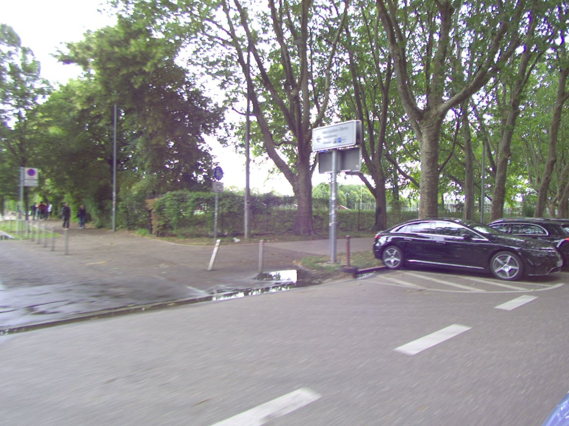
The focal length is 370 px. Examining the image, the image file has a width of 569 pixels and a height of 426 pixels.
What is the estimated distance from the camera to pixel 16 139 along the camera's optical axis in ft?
71.8

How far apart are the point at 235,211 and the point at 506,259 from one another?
39.4 ft

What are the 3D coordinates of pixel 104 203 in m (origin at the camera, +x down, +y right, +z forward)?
(-0.67, -12.94, 26.36)

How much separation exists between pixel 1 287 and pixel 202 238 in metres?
9.50

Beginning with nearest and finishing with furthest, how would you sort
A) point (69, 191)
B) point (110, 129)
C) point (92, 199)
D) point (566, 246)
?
point (566, 246) < point (110, 129) < point (92, 199) < point (69, 191)

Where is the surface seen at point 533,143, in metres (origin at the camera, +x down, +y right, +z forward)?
(-10.08, 37.71, 54.94)

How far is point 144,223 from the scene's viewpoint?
22314 mm

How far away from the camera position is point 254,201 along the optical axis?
18.6 metres

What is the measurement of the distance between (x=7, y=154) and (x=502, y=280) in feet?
91.0

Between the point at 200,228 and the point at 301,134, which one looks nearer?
the point at 301,134

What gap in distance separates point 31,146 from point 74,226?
6.60 m

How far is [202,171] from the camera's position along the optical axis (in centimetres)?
2241

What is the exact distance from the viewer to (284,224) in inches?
886

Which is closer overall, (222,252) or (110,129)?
(222,252)

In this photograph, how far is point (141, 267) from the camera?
33.2 ft

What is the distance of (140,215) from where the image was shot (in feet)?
69.3

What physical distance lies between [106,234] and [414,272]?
1605 centimetres

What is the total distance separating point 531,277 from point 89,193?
2672 cm

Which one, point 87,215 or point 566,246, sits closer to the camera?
point 566,246

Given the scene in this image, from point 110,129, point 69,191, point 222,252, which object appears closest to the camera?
point 222,252

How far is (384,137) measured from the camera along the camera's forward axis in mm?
30349

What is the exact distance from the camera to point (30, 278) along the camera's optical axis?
862 cm

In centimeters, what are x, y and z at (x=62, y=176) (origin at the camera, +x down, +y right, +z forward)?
(-219, -1380, 2281)
